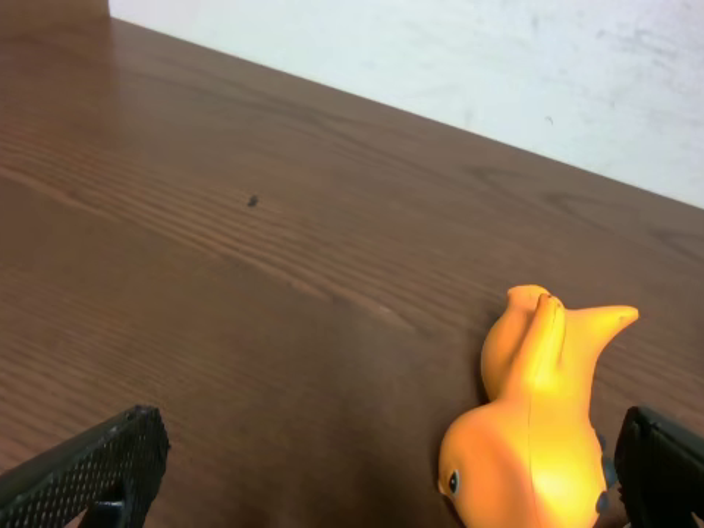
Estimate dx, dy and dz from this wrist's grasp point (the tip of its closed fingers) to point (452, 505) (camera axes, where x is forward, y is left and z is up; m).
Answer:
(0.110, -0.039, -0.072)

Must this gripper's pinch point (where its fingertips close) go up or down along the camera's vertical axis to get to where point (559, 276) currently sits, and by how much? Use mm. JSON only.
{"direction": "up", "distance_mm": 24}

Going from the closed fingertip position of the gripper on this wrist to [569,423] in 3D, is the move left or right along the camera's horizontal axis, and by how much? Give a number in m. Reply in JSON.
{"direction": "right", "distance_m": 0.089}

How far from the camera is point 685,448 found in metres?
0.072

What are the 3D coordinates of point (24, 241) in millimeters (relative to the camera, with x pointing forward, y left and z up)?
(316, 209, 14)

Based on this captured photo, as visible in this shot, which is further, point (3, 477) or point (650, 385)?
point (650, 385)

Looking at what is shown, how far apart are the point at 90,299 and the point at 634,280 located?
1.342ft

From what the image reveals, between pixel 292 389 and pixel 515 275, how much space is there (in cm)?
20.5

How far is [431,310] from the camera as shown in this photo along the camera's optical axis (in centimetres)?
32.6

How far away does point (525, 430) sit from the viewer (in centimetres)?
19.2

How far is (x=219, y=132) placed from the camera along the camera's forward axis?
46.7 centimetres

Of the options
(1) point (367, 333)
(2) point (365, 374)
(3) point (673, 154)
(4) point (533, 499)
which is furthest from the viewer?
(3) point (673, 154)

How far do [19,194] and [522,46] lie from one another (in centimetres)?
47.8

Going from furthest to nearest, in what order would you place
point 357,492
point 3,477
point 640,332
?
point 640,332 > point 357,492 > point 3,477

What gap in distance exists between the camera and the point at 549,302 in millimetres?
220

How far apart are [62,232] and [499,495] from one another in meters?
0.310

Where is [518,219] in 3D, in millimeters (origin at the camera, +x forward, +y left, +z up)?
(438, -157, 42)

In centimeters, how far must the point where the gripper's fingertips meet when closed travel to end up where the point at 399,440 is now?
16.5

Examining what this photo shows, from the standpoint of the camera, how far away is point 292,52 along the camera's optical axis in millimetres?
588

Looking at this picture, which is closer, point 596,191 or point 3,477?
point 3,477

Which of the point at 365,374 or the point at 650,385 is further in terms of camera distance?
the point at 650,385

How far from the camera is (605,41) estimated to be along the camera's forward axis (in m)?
0.466

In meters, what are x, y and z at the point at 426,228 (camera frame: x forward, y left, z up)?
(0.400, -0.063, 0.030)

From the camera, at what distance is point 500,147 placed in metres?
0.553

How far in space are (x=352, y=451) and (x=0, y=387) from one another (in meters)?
0.173

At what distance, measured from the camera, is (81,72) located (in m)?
0.515

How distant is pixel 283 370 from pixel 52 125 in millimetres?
325
